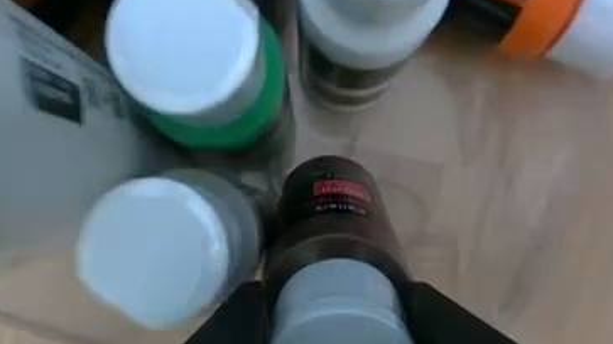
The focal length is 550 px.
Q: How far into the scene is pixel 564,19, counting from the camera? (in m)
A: Estimated at 0.165 meters.
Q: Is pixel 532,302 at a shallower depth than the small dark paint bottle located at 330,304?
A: No.
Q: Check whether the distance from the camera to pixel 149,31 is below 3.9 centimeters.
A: No.
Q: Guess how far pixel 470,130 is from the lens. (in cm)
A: 19.6 centimeters or so.
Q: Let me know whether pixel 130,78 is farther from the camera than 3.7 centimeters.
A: Yes.
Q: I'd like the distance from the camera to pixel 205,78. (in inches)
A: Approximately 3.7 inches.
